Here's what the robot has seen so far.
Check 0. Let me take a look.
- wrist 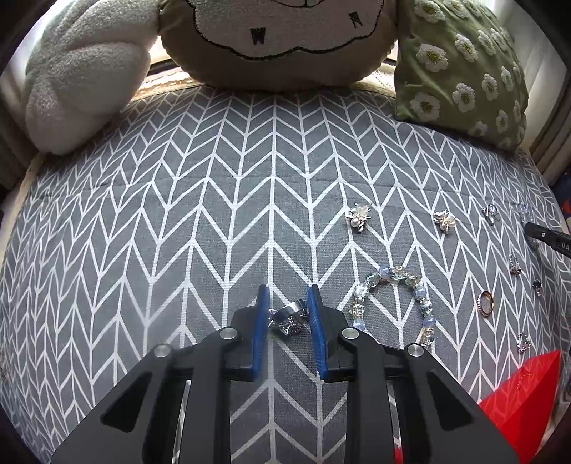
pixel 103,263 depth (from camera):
0.131 m
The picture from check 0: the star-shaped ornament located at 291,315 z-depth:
0.122 m
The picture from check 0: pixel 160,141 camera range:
0.194 m
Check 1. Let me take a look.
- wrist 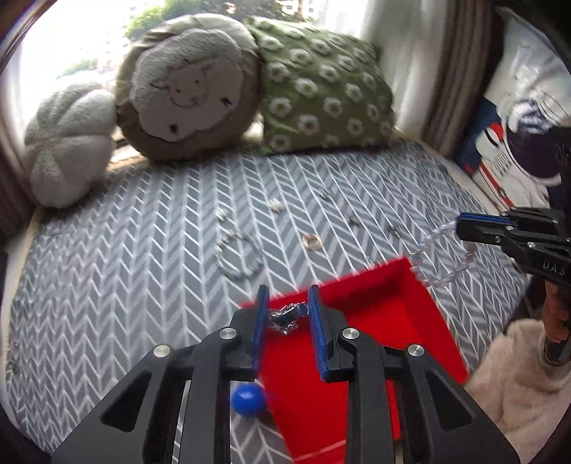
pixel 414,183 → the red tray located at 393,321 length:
0.335 m
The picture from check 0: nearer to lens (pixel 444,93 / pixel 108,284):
Pixel 108,284
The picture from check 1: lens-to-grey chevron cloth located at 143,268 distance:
0.260 m
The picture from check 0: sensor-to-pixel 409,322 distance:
0.122 m
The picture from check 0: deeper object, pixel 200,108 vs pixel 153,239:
Pixel 200,108
